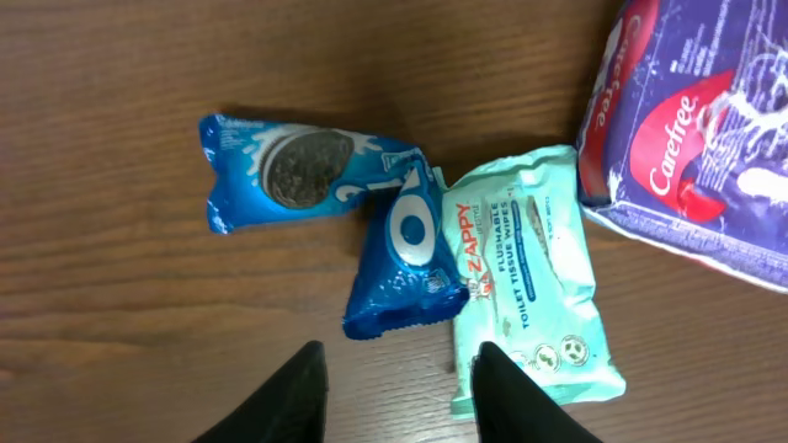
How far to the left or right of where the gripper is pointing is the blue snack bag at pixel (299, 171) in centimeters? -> Maybe 4.5 centimeters to the left.
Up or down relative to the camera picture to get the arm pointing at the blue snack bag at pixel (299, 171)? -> Up, in the image.
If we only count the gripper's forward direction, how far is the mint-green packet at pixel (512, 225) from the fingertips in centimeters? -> 10.2 centimeters forward.
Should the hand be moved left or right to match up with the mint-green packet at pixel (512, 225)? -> Confirmed: right.
